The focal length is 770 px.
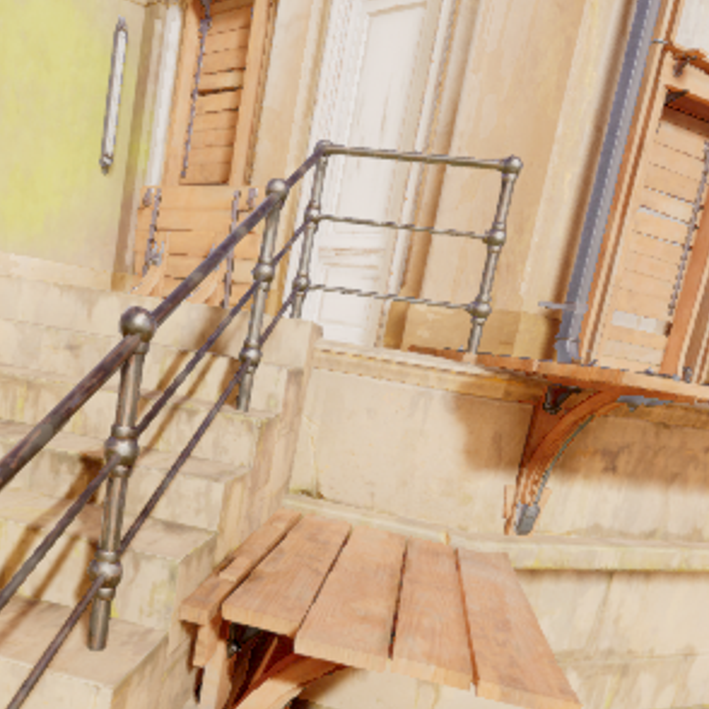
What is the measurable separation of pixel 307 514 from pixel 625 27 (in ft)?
16.7

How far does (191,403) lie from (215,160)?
6823mm

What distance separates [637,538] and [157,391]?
10.7 feet

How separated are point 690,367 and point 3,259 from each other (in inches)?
308

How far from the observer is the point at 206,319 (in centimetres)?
430

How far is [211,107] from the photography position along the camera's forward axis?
32.4 ft

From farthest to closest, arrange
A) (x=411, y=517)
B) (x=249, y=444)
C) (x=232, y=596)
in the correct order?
(x=411, y=517), (x=249, y=444), (x=232, y=596)

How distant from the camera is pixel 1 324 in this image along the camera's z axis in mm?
3914

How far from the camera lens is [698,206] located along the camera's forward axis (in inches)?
331

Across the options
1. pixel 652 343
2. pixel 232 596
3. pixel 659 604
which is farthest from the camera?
pixel 652 343

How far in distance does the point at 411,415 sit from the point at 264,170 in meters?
5.31

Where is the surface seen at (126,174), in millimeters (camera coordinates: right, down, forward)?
(-3001, -2261, 10229)

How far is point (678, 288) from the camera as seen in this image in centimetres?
843

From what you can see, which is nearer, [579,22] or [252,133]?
[579,22]

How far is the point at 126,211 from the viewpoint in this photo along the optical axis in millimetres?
10172

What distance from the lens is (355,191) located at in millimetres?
8529

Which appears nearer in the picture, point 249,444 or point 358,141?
point 249,444

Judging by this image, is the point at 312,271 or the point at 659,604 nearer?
the point at 659,604

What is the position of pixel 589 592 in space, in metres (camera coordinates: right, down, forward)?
(1.45, 1.52, 4.97)

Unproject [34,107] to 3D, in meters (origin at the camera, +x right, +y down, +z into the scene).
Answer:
(-3.92, -2.94, 9.57)

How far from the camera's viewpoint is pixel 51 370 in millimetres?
3881

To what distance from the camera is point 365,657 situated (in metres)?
2.34

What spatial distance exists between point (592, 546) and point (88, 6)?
874cm
